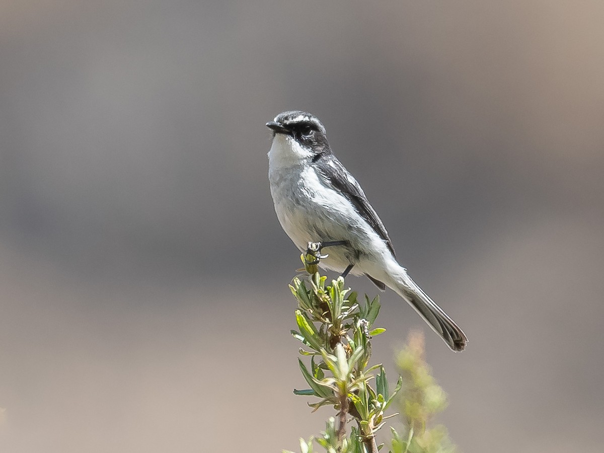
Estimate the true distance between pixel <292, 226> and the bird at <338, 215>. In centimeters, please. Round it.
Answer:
2 cm
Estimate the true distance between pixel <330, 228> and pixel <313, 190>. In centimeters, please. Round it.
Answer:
2 cm
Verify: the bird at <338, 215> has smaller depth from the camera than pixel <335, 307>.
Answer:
No
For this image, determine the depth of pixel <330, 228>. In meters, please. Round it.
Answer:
0.42 m
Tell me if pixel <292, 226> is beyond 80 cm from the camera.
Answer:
No
